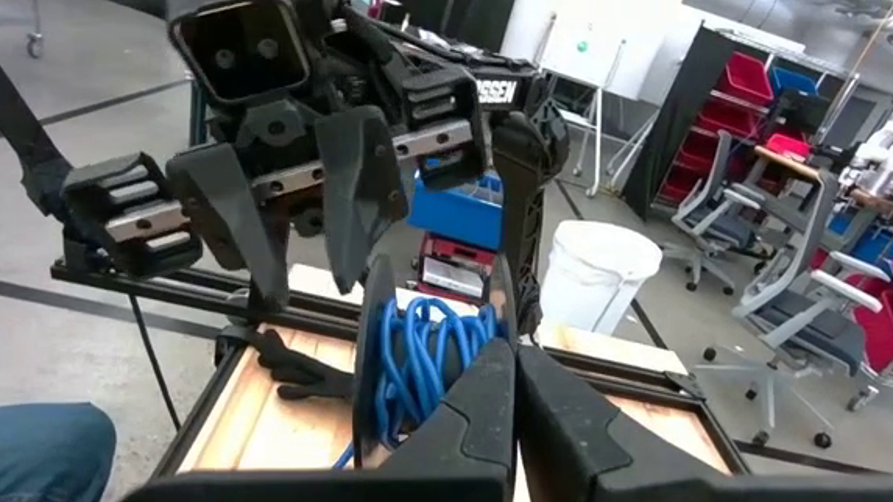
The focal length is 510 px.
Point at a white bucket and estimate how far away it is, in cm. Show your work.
Location: (605, 259)
Edge pixels: (549, 266), (639, 286)
Size in pixels = √((639 - 549)² + (286 - 266)²) = 92 px
Actual size ≈ 35.4 cm
Distance = focal length · actual size / size in pixels = 510 · 35.4 / 92 = 196.2 cm
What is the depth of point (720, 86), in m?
4.119
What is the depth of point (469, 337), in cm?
12.1
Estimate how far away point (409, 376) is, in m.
0.113
